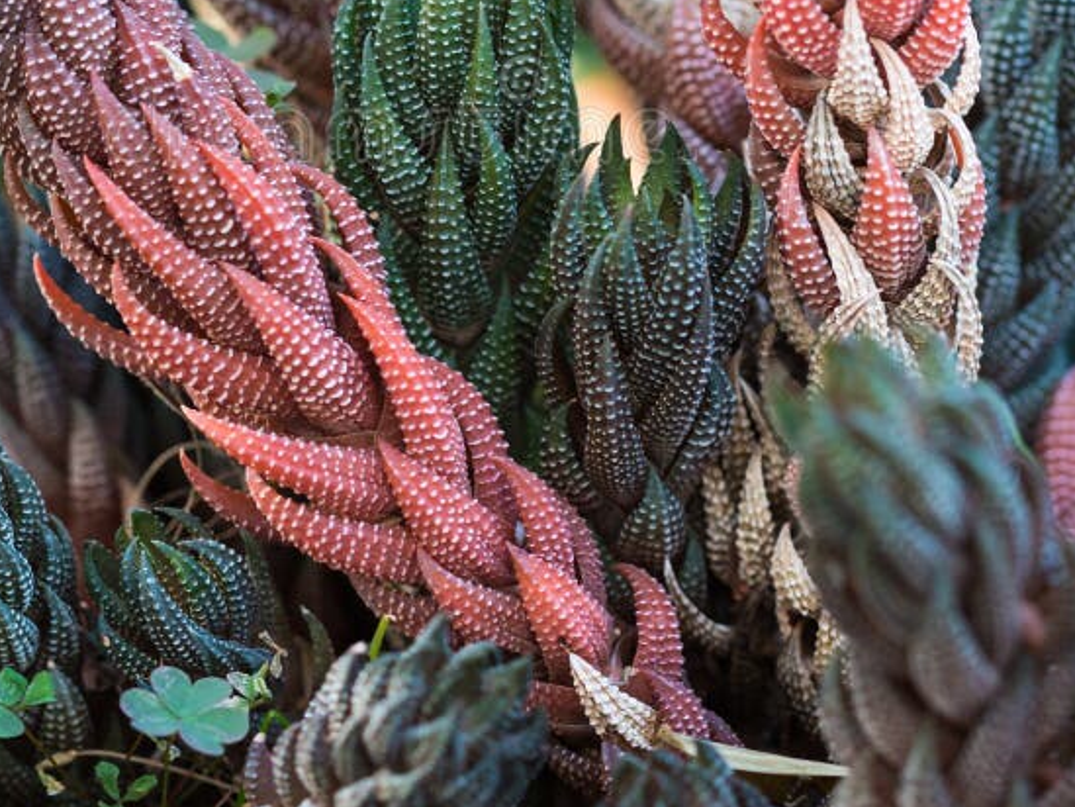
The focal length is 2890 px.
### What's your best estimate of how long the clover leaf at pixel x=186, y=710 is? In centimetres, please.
about 1.6 cm

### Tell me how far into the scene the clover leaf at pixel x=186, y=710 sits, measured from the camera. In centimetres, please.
about 34.8 cm

